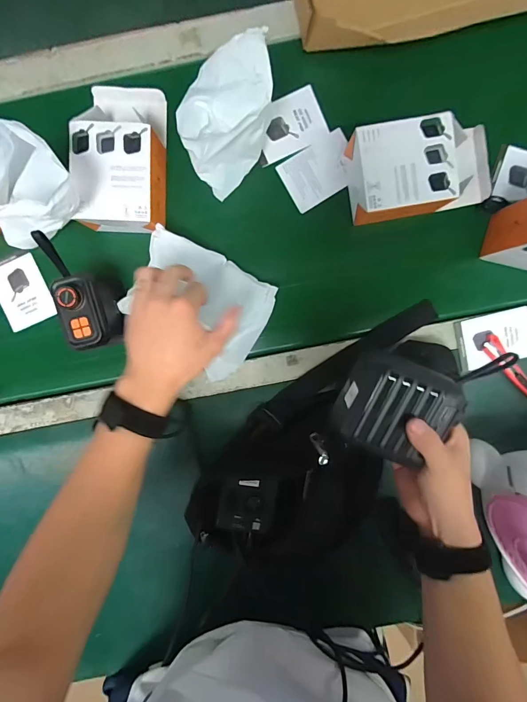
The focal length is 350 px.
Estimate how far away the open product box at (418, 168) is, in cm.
43.5
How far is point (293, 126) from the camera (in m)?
0.456
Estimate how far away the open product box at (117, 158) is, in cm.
43.6
